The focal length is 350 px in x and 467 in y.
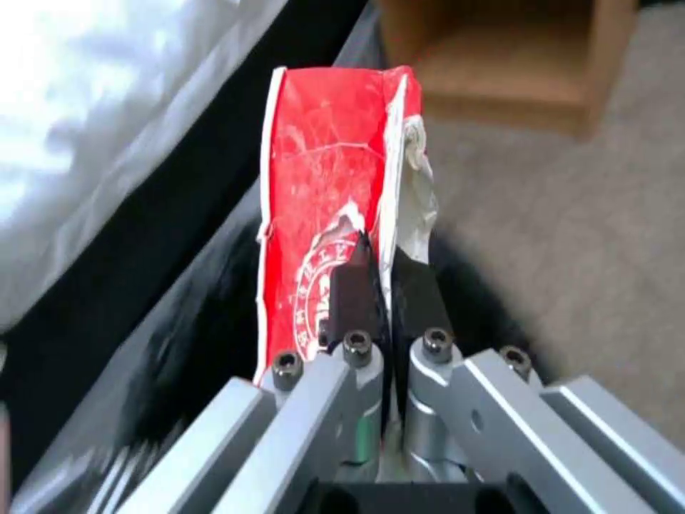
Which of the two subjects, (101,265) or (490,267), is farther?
(490,267)

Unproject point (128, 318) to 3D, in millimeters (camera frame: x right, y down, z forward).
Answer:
(-317, 66, 507)

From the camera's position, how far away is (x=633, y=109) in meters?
0.61

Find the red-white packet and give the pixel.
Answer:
[322,215]

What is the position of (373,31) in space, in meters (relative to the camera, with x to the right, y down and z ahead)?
(0.065, -0.361, 0.732)

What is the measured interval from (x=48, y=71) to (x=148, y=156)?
0.395 ft

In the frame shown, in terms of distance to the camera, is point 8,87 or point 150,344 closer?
point 8,87

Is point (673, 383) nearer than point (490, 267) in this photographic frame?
Yes

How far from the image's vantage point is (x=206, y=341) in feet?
1.86

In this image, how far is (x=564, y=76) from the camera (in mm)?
614

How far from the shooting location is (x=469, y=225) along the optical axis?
621mm

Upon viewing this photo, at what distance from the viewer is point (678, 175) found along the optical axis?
1.711 feet

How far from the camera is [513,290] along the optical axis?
0.54 meters

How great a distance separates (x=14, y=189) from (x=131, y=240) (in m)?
0.14

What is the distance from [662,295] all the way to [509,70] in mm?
397

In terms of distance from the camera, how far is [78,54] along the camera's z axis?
384mm

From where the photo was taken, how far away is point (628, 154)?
1.869 feet

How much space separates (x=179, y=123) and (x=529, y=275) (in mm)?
549
